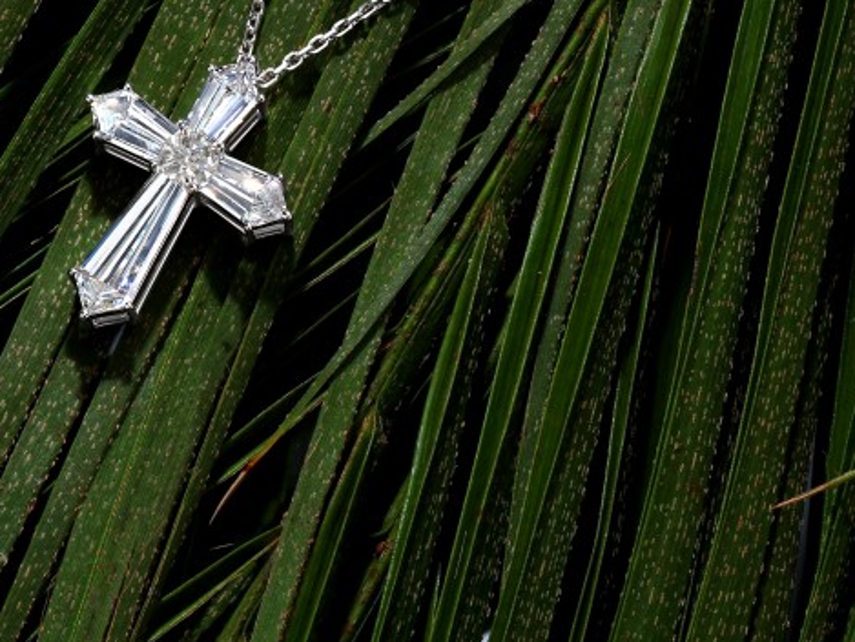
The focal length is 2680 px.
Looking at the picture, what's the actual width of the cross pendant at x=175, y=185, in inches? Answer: ~0.6in
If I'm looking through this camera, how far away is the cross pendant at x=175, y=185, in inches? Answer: ~7.2in
